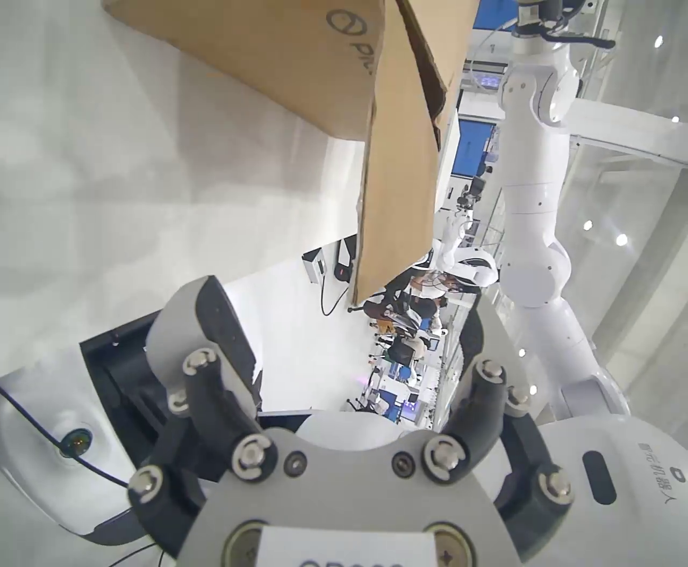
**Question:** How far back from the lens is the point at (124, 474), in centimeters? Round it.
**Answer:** roughly 49 centimeters

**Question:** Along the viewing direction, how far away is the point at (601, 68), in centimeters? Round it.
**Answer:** roughly 423 centimeters

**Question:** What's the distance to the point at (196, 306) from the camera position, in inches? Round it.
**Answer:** roughly 4 inches

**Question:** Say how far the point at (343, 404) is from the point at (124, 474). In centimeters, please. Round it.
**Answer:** roughly 408 centimeters

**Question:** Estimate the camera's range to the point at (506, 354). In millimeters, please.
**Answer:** roughly 89 millimeters

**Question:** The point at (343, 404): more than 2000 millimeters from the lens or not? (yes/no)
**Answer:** yes

